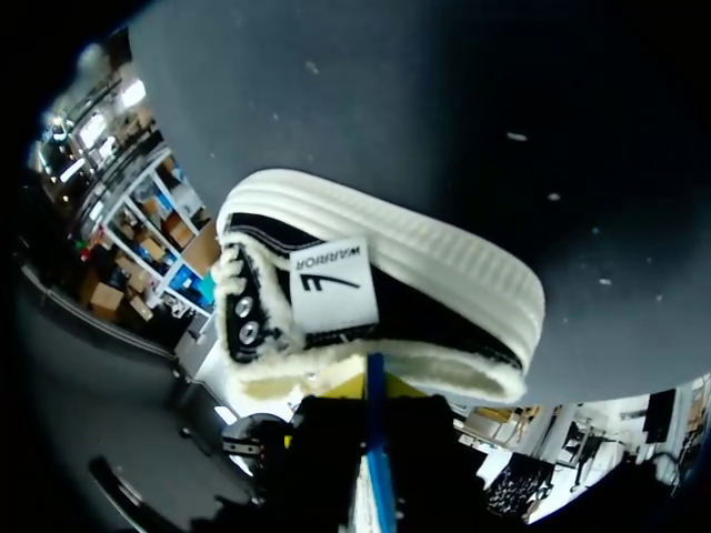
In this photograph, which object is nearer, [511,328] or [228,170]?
[511,328]

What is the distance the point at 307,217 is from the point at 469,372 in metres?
0.116

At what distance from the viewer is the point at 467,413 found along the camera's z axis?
1165 mm

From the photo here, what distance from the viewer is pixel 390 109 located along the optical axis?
0.213ft

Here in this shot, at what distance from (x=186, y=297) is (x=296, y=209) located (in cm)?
360.7

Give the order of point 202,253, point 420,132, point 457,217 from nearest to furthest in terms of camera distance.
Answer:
point 420,132, point 457,217, point 202,253

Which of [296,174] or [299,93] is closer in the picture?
[299,93]

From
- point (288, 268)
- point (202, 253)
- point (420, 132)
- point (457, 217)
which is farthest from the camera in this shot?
point (202, 253)

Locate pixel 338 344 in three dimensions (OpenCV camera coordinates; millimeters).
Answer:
(-12, 24, 88)

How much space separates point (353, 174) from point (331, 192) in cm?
1.6

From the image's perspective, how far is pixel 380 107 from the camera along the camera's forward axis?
6.6cm

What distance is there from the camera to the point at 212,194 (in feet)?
0.907

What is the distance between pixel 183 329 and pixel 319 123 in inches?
179.35

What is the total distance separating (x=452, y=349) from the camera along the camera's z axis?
0.080 metres

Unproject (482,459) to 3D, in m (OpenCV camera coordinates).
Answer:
(1.417, 2.216, 2.060)

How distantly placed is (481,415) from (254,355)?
10.979ft

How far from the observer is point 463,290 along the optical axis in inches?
3.32

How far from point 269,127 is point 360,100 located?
0.223ft

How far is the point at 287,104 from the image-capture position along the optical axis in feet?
0.271

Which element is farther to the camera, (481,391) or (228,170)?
(228,170)

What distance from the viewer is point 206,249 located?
6.421 ft

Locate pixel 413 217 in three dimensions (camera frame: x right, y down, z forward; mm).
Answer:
(19, -30, 100)

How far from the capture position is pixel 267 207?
121 millimetres
